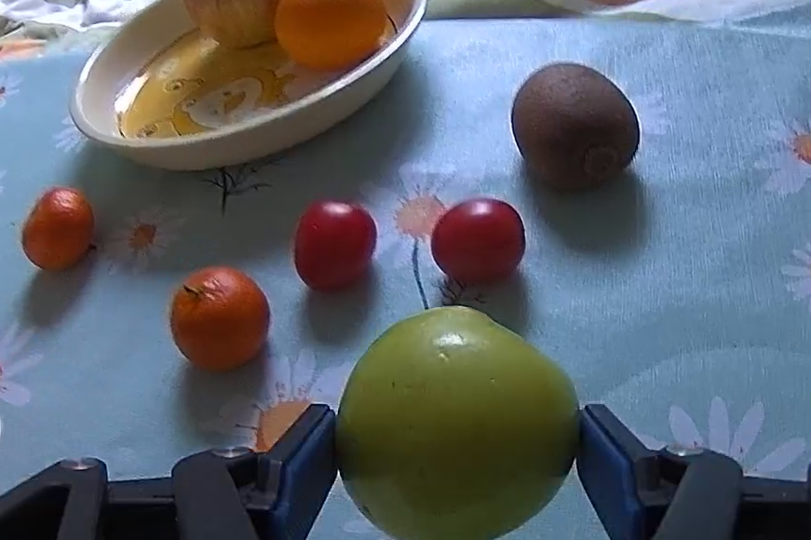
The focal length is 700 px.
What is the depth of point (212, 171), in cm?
31.6
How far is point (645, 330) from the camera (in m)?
0.226
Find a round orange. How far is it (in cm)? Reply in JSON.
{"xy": [217, 314], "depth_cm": 22.2}
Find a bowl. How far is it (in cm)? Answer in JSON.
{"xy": [207, 103], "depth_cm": 34.6}
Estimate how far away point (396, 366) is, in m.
0.128
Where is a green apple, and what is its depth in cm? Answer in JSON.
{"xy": [454, 419], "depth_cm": 12.0}
